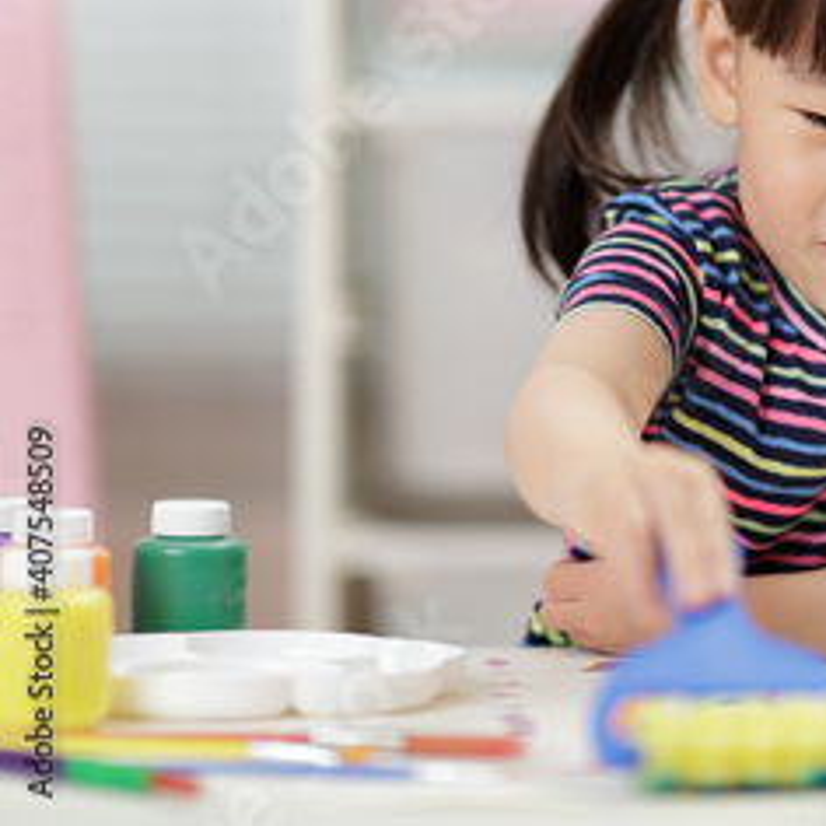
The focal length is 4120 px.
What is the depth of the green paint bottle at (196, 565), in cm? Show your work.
Edges: (188, 498), (188, 631)
Physical size across the line of sight ≈ 5.6 cm
Size in pixels = 631 - 498 = 133 px
Distance = focal length * physical size / size in pixels = 4120 * 5.6 / 133 = 173.5 cm
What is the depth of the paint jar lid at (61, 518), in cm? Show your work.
Edges: (0, 523), (94, 522)
Physical size across the line of sight ≈ 3.8 cm
Size in pixels = sqrt((94 - 0)^2 + (523 - 522)^2) = 94 px
Distance = focal length * physical size / size in pixels = 4120 * 3.8 / 94 = 166.6 cm
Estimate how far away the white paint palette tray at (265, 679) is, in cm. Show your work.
Edges: (112, 679), (462, 668)
Physical size across the line of sight ≈ 13.5 cm
Size in pixels = sqrt((462 - 112)^2 + (679 - 668)^2) = 350 px
Distance = focal length * physical size / size in pixels = 4120 * 13.5 / 350 = 158.9 cm
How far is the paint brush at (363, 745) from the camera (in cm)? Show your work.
Edges: (56, 742), (523, 745)
Physical size across the line of sight ≈ 17.2 cm
Size in pixels = sqrt((523 - 56)^2 + (745 - 742)^2) = 467 px
Distance = focal length * physical size / size in pixels = 4120 * 17.2 / 467 = 151.7 cm
